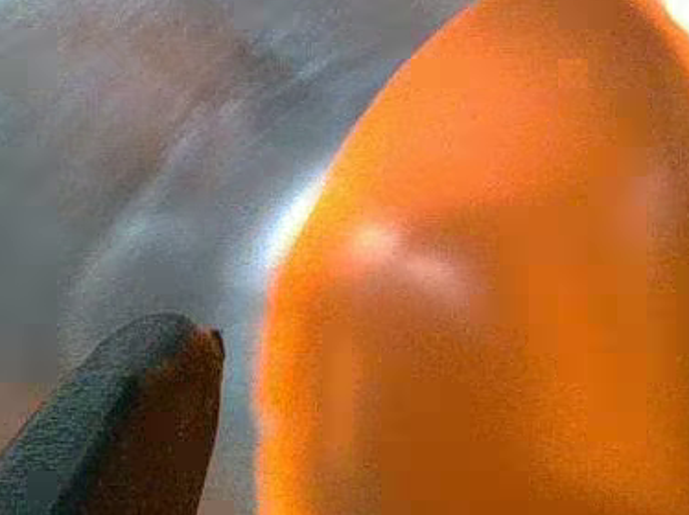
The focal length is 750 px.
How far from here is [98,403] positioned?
75 mm

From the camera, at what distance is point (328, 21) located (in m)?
0.290

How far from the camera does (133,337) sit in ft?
0.299

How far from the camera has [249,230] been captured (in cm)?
32.3

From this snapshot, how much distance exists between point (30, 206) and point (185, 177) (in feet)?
0.203

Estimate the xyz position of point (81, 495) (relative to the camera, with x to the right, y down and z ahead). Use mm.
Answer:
(-23, 21, 65)

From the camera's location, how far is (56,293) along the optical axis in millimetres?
274

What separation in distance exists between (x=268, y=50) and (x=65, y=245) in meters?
0.106

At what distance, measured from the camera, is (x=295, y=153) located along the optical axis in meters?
0.321

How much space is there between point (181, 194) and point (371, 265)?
180mm

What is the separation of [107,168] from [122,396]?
0.750 feet

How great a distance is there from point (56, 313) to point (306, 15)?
14.4 centimetres

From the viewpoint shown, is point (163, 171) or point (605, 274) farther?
point (163, 171)

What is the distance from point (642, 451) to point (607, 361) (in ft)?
0.040

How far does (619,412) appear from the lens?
0.084 meters

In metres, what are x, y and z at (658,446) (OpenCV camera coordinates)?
(0.035, 0.021, 0.078)

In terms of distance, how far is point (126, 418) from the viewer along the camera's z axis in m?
0.074

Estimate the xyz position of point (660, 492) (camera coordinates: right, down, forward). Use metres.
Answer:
(0.035, 0.026, 0.077)

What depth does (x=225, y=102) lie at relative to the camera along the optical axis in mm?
302
